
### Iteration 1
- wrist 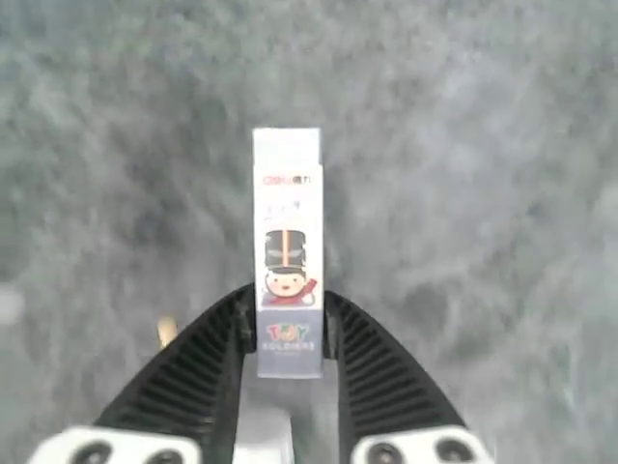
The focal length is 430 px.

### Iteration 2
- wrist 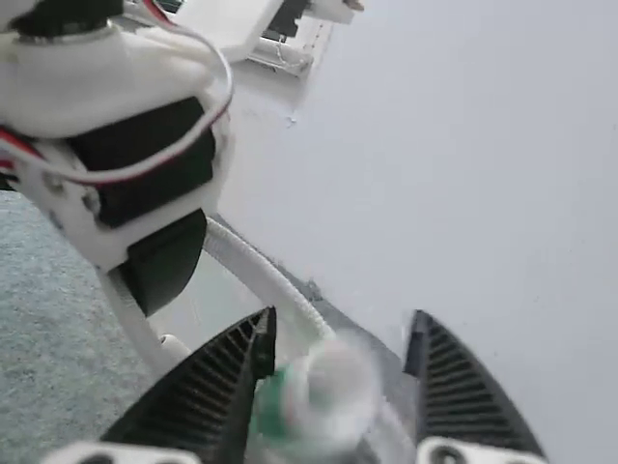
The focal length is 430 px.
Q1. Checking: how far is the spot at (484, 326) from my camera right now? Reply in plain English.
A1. The spot at (484, 326) has a depth from the camera of 17 inches.

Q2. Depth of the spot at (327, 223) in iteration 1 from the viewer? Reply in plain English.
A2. Along the camera's viewing axis, the spot at (327, 223) in iteration 1 is 5 inches out.

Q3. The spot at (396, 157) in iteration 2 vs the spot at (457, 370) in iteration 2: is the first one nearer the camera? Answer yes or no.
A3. No

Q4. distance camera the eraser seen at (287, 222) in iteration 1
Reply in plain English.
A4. Relative to the camera, the eraser seen at (287, 222) in iteration 1 sits at a depth of 4 inches.

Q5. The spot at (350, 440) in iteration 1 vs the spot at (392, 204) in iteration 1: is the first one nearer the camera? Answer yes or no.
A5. Yes

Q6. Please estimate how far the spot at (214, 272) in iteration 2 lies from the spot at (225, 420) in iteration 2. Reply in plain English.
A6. Straight-line distance, the spot at (214, 272) in iteration 2 to the spot at (225, 420) in iteration 2: 15 inches.

